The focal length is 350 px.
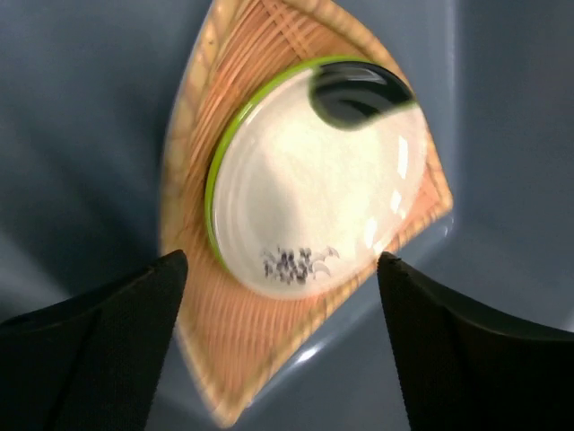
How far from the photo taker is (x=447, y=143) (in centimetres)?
30.7

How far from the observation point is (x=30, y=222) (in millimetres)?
156

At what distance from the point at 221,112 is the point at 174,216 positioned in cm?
5.4

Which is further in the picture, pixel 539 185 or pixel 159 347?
pixel 539 185

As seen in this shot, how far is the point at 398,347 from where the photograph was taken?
0.394 feet

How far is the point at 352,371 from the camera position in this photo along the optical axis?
1.096 ft

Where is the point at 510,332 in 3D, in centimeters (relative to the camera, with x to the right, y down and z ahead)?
(4.1, 2.3, 6.6)

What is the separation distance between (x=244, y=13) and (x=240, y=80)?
28 millimetres

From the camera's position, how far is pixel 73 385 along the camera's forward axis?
2.94 inches

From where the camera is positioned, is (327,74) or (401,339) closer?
(401,339)

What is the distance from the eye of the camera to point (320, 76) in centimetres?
16.9

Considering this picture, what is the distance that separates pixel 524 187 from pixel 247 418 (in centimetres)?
31.5

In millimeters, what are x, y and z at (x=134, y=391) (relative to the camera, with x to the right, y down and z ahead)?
(-47, 52, 102)

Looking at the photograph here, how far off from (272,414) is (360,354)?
3.90 inches

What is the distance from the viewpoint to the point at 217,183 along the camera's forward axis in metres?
0.165

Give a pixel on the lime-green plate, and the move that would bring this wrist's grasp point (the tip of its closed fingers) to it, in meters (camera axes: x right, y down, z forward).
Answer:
(218,175), offset (-0.030, -0.036, 0.015)

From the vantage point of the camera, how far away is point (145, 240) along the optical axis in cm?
19.2

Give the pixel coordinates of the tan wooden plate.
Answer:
(247, 346)

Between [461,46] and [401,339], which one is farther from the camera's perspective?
[461,46]
